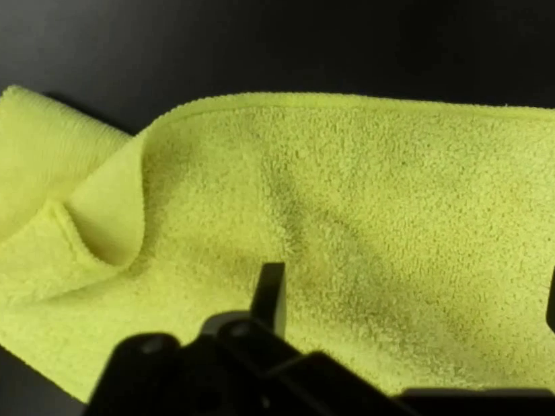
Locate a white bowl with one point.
The camera can't see the white bowl from here.
